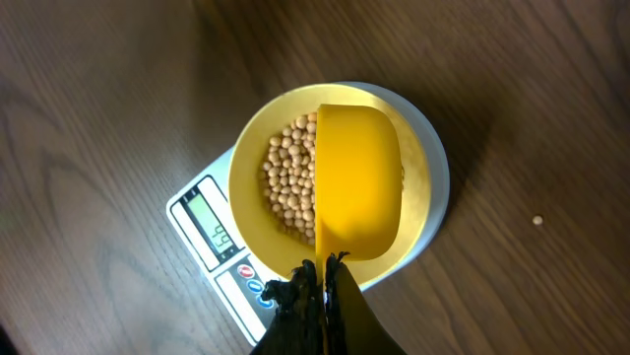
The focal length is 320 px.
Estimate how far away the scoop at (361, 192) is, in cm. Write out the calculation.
True span ≈ 3.2 cm
Edge pixels: (315, 192), (401, 192)
Span in the image = 401 - 315 = 86 px
Distance from the camera = focal length × true span / span in the image = 320 × 3.2 / 86 = 11.9 cm
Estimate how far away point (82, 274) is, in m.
0.320
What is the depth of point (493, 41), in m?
0.239
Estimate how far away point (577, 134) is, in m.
0.230
